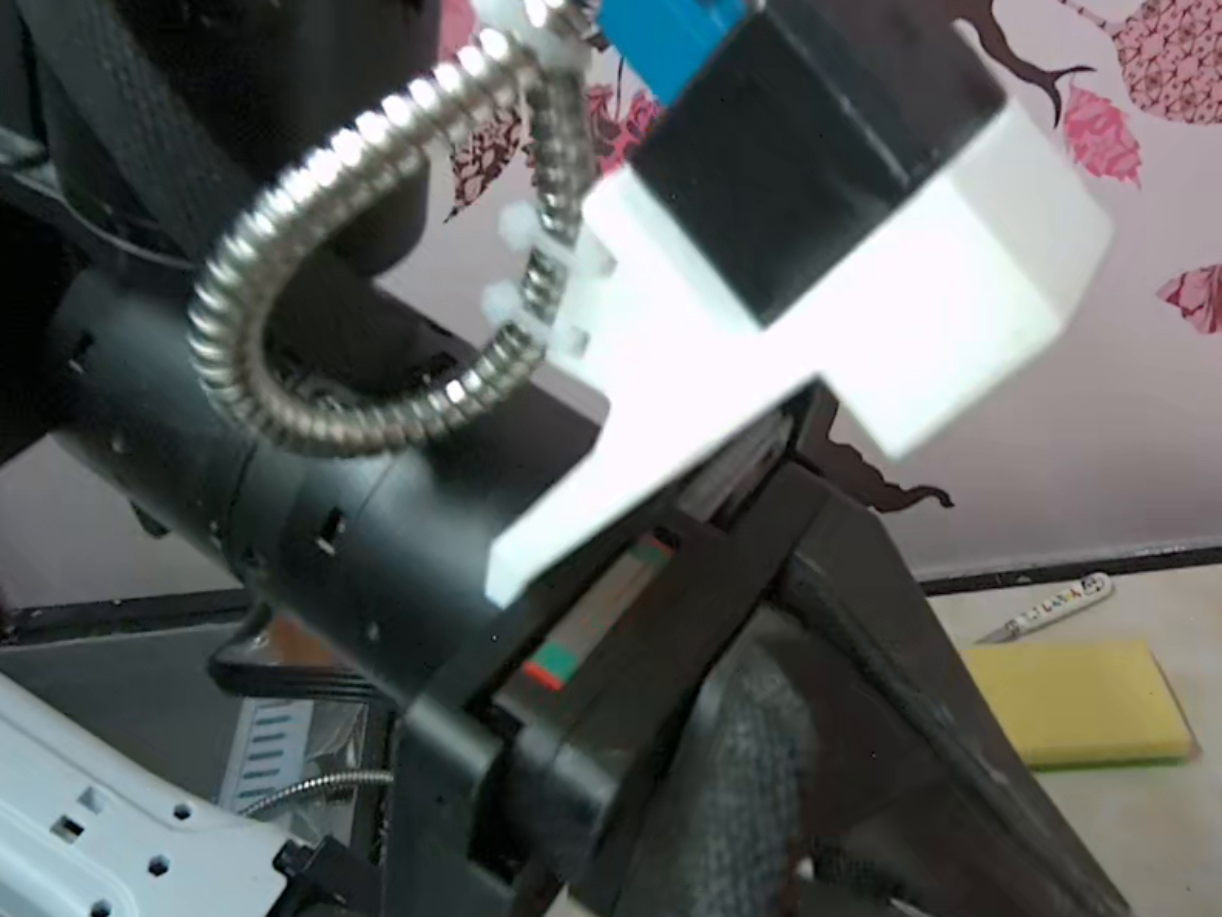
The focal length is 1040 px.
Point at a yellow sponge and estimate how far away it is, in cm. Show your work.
Pixel: (1083, 707)
Edge pixels: (1075, 644), (1083, 764)
Apparent size = √((1083 − 1075)² + (764 − 644)²) = 120 px
True size ≈ 6.9 cm
Depth = focal length × true size ÷ apparent size = 1040 × 6.9 ÷ 120 = 59.8 cm
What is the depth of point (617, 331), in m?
0.134
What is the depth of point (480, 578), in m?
0.165
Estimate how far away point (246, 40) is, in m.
0.138
